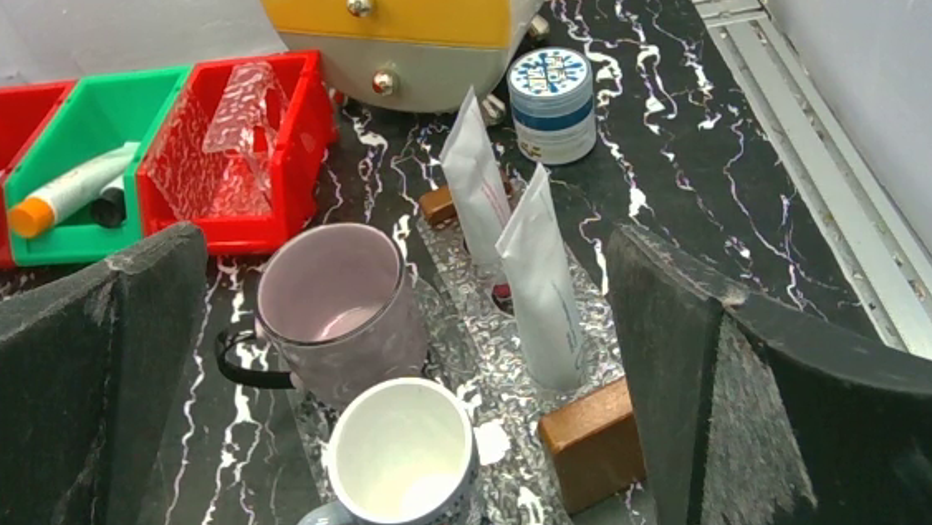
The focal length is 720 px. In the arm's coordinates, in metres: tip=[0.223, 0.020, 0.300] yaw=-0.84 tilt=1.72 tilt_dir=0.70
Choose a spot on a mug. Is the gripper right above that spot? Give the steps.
Mug: pixel (401, 447)
Spot straight below the gripper: below the image
Offset right in the image ≈ -0.056 m
Offset up in the image ≈ 0.061 m
Image right, in the arm's axes = (cos(yaw), sin(yaw)) = (cos(-0.84), sin(-0.84)) = (0.667, -0.745)
Image up, in the arm's axes = (-sin(yaw), cos(yaw)) = (0.745, 0.667)
Move = offset right × image right + offset up × image up = -0.056 × (0.667, -0.745) + 0.061 × (0.745, 0.667) = (0.008, 0.082) m
New position = tip + move = (0.223, 0.020) + (0.008, 0.082) = (0.231, 0.102) m
Distance to move = √(0.008² + 0.082²) = 0.082 m
Lined up (within 0.02 m)? 0.082 ≥ 0.02, so no
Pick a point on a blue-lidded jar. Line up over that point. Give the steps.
Blue-lidded jar: pixel (548, 75)
Spot straight below the gripper: below the image
Offset right in the image ≈ 0.048 m
Offset up in the image ≈ 0.347 m
Image right, in the arm's axes = (cos(yaw), sin(yaw)) = (cos(-0.84), sin(-0.84)) = (0.667, -0.745)
Image up, in the arm's axes = (-sin(yaw), cos(yaw)) = (0.745, 0.667)
Move = offset right × image right + offset up × image up = 0.048 × (0.667, -0.745) + 0.347 × (0.745, 0.667) = (0.291, 0.196) m
New position = tip + move = (0.223, 0.020) + (0.291, 0.196) = (0.514, 0.216) m
Distance to move = √(0.291² + 0.196²) = 0.351 m
Lined up before moving (within 0.02 m)? 0.351 ≥ 0.02, so no
